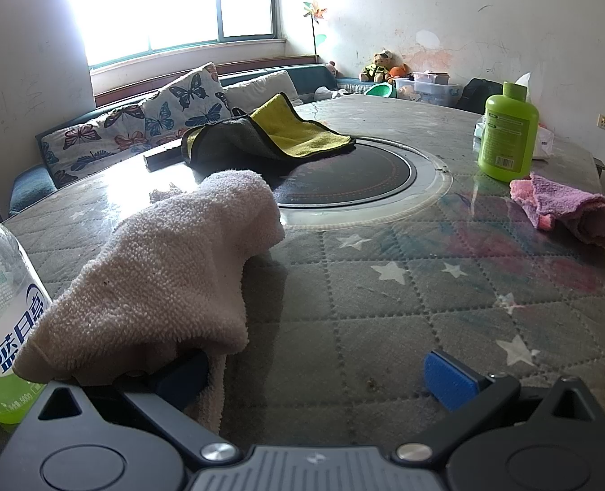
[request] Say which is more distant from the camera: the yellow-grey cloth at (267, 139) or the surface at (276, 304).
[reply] The yellow-grey cloth at (267, 139)
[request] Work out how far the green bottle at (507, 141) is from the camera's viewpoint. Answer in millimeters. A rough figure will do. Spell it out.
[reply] Three hundred twenty millimetres
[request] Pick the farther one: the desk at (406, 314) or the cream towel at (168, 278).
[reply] The desk
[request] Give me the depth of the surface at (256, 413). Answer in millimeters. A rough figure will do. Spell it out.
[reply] One hundred thirty-six millimetres
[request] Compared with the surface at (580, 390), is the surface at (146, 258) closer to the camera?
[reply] No
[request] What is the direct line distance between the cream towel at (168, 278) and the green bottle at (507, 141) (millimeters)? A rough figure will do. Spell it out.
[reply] Three hundred seventy-eight millimetres
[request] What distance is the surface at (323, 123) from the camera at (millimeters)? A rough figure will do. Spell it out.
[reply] Six hundred eleven millimetres
